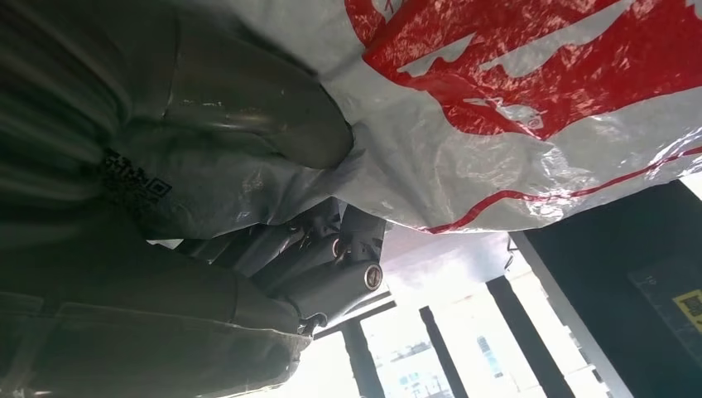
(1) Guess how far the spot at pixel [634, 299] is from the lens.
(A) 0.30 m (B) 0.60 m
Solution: A
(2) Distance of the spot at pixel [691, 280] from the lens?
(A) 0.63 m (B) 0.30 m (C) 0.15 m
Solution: B
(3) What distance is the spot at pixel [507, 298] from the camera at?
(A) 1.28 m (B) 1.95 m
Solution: B
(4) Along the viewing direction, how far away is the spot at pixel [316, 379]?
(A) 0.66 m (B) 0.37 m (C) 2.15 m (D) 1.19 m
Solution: C
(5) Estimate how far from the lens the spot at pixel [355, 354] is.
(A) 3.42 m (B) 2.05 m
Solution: B
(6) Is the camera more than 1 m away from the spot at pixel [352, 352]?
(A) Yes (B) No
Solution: A
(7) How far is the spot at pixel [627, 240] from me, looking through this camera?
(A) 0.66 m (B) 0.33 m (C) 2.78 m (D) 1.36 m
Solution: B
